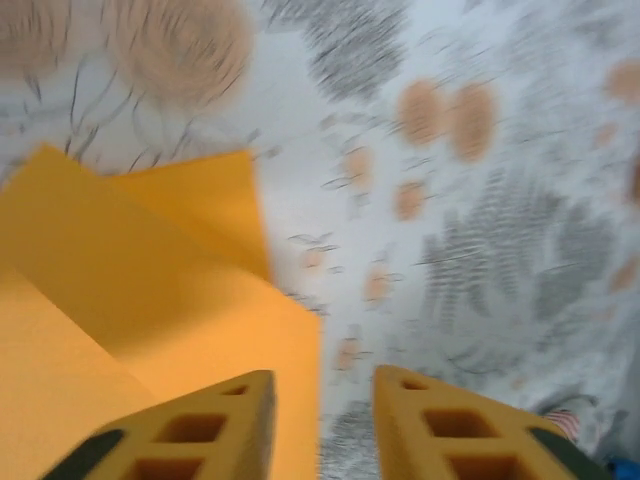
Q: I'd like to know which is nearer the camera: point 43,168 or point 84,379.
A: point 43,168
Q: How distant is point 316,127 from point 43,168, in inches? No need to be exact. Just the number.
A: 3
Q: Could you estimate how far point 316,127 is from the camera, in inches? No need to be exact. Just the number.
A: 6
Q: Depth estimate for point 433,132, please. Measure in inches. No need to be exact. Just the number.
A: 7
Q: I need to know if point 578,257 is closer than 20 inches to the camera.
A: yep
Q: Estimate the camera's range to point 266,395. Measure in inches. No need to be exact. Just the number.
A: 3
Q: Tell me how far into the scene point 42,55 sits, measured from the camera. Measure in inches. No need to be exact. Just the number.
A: 4
